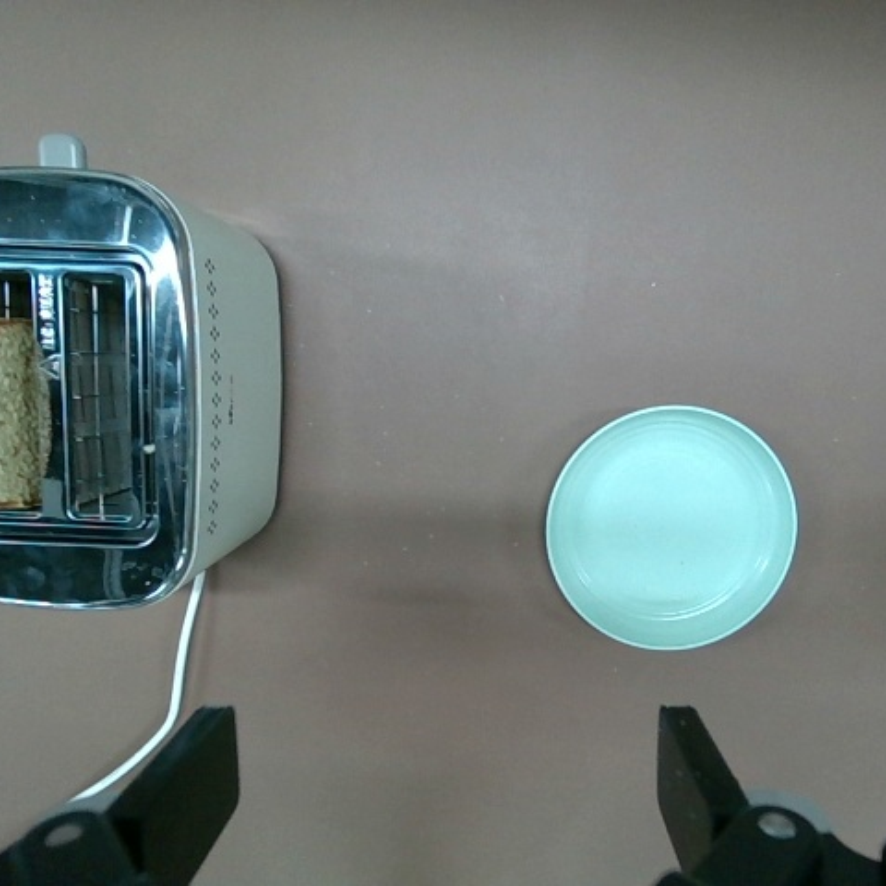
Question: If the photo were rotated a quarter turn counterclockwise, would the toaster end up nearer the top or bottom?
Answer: bottom

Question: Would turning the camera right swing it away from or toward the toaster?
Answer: away from

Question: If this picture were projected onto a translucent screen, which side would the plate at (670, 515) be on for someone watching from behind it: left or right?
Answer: left

